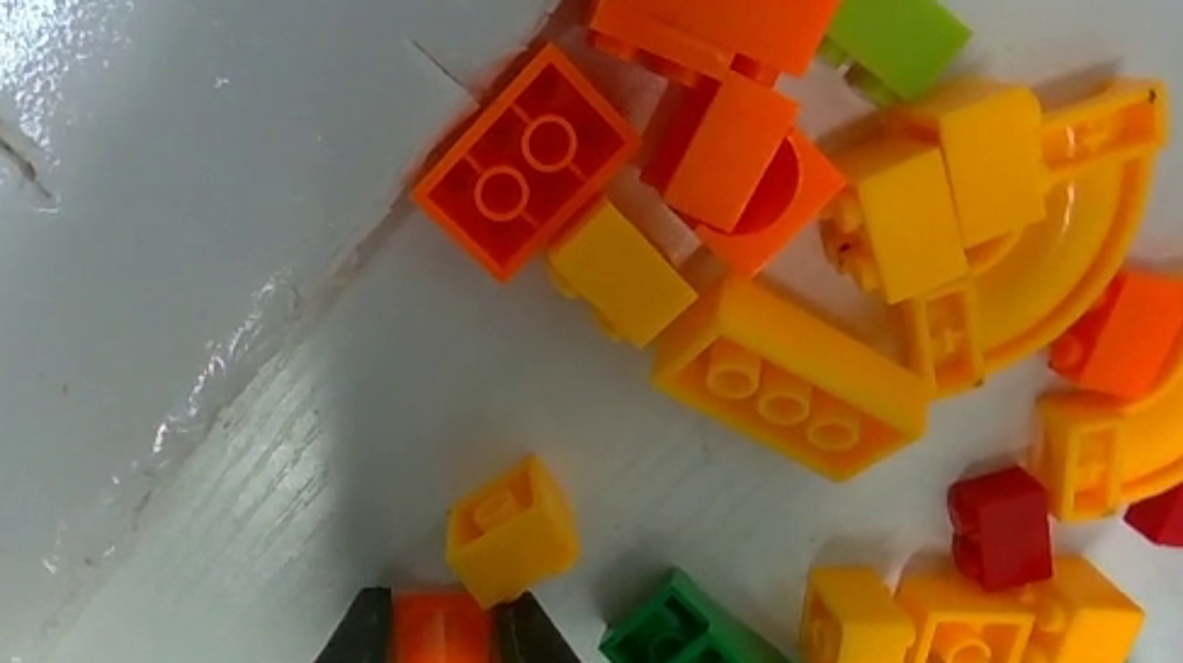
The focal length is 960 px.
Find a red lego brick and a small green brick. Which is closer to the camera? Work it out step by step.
Red lego brick: at (1004, 552), depth ~ 13.8 cm
Small green brick: at (890, 30), depth ~ 10.9 cm
Depths: 10.9 < 13.8
Closer to the camera: small green brick
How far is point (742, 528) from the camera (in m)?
0.143
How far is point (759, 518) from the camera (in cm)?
14.3
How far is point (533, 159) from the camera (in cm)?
11.2
